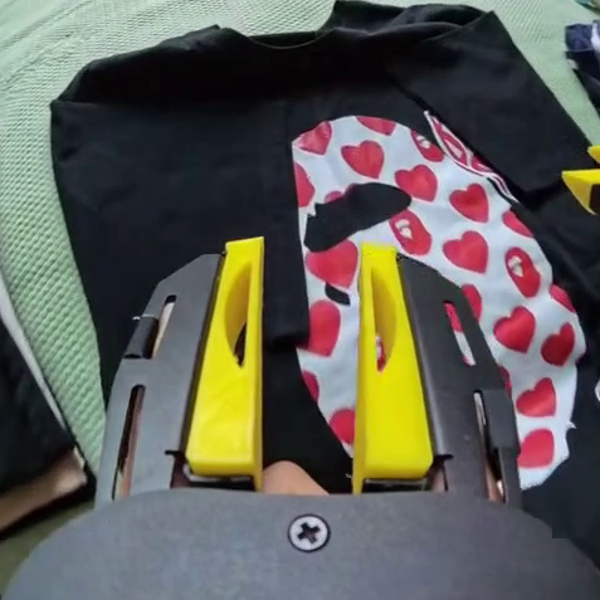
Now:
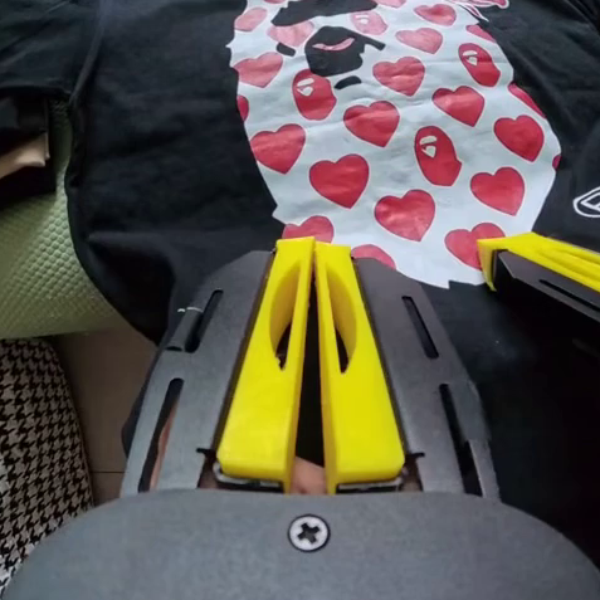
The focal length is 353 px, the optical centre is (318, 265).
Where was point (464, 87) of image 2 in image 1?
[514, 307]
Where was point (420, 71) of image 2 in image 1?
[475, 299]
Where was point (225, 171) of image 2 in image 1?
[311, 461]
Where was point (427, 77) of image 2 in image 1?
[482, 305]
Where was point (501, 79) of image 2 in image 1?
[541, 284]
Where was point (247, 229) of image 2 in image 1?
hidden
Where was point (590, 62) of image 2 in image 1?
out of view
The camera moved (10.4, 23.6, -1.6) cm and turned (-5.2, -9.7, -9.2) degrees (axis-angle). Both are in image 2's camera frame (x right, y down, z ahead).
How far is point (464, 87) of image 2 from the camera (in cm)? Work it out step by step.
Match in image 1: (514, 307)
Lens distortion: too large to triangulate
Depth ≈ 32.2 cm
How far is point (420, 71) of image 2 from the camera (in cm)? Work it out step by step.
Match in image 1: (475, 299)
Lens distortion: too large to triangulate
Depth ≈ 32.7 cm
